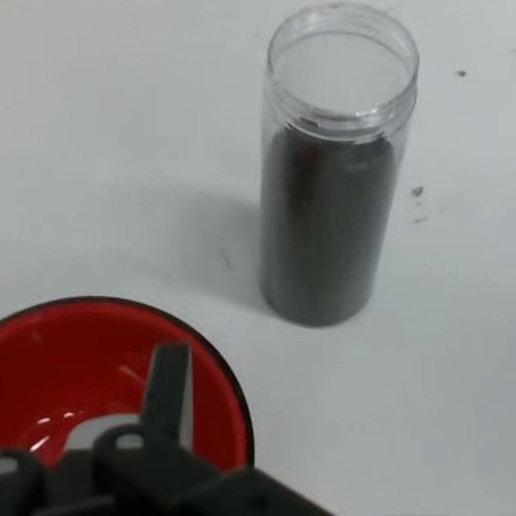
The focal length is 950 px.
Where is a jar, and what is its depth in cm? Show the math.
Position in the image: (342, 60)
Endpoints: (264, 158), (398, 171)
Apparent span = sqrt((398 - 264)^2 + (171 - 158)^2) = 135 px
True span ≈ 5.8 cm
Distance = focal length * true span / apparent span = 950 * 5.8 / 135 = 40.8 cm
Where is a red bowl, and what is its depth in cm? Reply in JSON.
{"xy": [60, 364], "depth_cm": 46.8}
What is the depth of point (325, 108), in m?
0.391
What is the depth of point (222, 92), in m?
0.605
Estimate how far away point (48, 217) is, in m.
0.557
